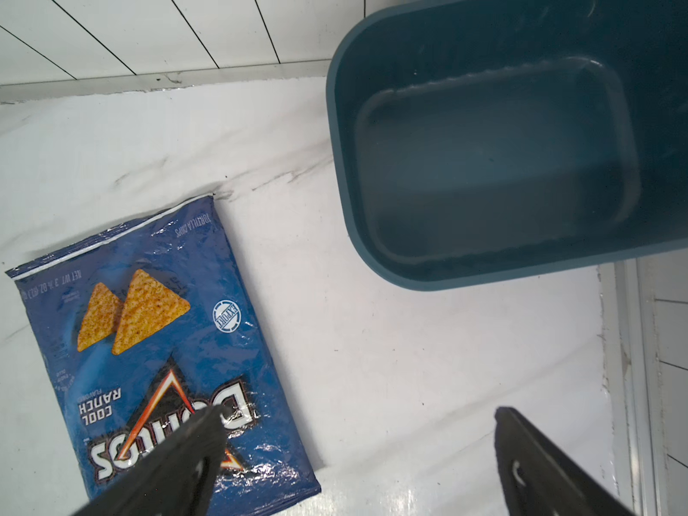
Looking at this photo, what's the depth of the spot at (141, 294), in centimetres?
23.5 centimetres

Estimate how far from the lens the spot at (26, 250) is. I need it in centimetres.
25.9 centimetres

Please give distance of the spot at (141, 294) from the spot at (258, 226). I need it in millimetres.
101 millimetres

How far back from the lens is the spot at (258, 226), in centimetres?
24.6 centimetres

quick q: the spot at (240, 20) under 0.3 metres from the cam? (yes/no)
Yes

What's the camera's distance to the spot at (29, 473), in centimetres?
25.0 centimetres

